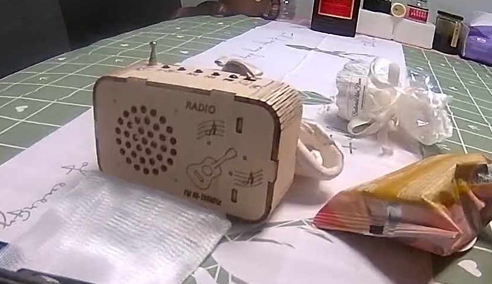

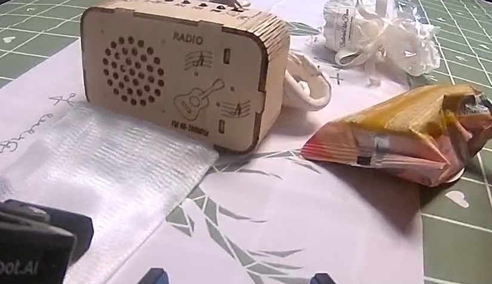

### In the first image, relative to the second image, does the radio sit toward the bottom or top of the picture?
bottom

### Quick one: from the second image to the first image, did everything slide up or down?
down

